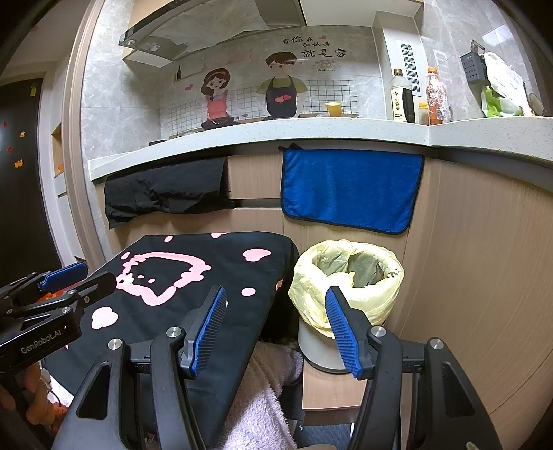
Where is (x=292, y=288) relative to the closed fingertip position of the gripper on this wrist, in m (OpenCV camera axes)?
(0.038, 0.082, 0.325)

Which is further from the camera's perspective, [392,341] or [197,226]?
[197,226]

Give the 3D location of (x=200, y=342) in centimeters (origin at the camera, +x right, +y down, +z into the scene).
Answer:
(-2.7, 4.0, 6.8)

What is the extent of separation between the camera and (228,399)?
0.209m

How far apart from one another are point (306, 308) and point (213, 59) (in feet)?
4.480

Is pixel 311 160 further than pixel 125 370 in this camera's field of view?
Yes

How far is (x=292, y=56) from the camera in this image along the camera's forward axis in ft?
2.736

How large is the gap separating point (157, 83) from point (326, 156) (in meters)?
1.341

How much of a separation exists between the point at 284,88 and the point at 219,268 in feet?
3.138

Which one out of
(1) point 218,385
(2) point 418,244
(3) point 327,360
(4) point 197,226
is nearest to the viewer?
(1) point 218,385

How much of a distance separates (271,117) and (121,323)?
108.6 centimetres

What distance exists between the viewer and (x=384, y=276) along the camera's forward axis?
1.398ft

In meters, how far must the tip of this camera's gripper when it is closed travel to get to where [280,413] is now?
0.314

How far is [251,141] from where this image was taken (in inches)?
20.11

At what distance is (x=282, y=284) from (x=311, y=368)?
268mm

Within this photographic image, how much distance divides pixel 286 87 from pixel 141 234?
99.5 centimetres

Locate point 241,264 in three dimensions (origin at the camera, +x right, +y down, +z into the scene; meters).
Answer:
(-0.080, 0.073, 0.501)

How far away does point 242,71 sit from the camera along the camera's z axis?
0.921 meters

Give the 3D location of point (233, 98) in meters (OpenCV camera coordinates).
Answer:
(-0.233, -0.757, 1.000)

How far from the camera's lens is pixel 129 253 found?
23.99 inches

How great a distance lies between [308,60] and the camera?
0.825 meters

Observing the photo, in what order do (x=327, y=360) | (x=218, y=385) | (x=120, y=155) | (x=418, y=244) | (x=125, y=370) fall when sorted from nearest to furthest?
1. (x=125, y=370)
2. (x=218, y=385)
3. (x=327, y=360)
4. (x=418, y=244)
5. (x=120, y=155)

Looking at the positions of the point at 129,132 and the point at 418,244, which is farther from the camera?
the point at 129,132

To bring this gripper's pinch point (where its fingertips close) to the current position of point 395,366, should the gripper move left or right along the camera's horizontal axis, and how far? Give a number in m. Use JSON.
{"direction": "right", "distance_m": 0.039}

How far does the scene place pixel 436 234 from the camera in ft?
1.386

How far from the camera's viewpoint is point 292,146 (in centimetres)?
53.6

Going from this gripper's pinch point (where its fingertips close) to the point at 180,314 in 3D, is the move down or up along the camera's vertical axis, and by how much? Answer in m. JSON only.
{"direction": "down", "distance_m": 0.113}
